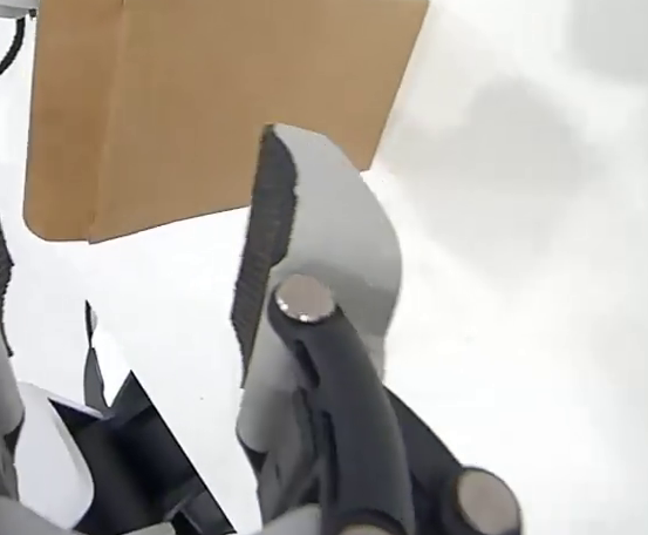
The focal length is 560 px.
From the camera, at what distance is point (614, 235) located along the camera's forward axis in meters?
0.235

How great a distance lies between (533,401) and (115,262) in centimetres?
29.7

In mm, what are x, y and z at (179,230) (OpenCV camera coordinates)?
(-99, -22, 372)

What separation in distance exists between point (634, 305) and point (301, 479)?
0.199m

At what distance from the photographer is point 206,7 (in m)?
0.149

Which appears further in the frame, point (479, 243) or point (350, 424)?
point (479, 243)

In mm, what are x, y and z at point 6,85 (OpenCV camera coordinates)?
(-282, -158, 436)

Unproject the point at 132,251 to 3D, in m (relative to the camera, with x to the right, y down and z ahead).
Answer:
(-0.145, -0.008, 0.408)

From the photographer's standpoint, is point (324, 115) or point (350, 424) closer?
point (350, 424)

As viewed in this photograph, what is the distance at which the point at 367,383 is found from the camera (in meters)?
0.082

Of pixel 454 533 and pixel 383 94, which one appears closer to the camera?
pixel 454 533

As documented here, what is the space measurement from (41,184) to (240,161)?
7.3 cm

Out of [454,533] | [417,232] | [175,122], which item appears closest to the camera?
[454,533]

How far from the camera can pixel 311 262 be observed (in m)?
0.097

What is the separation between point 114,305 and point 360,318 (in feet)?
1.256

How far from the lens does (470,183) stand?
259mm

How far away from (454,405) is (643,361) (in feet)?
0.272

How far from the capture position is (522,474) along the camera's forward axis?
285mm

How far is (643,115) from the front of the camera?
8.57 inches

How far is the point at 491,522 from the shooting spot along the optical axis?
0.254 ft

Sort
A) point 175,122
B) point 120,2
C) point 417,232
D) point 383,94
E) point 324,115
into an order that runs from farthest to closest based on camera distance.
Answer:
1. point 417,232
2. point 383,94
3. point 324,115
4. point 175,122
5. point 120,2

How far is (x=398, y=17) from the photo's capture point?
0.229 metres

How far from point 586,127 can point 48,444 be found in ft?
1.523
